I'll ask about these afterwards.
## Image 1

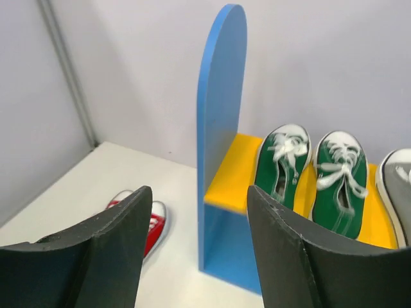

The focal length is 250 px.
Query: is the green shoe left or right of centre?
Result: right
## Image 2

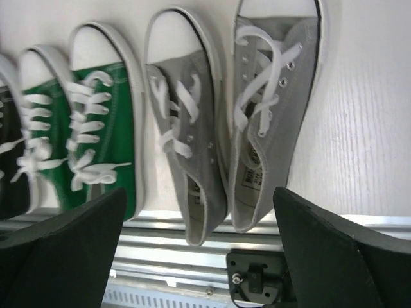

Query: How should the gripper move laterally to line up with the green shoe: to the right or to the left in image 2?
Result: left
